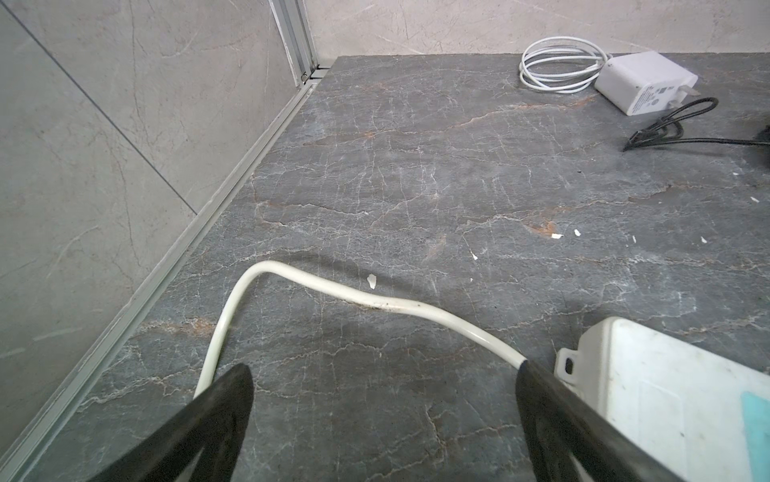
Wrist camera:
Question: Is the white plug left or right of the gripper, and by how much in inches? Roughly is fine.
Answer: right 9in

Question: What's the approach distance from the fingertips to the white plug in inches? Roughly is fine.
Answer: 8in

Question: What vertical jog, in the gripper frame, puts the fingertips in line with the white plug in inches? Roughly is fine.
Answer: up 3in

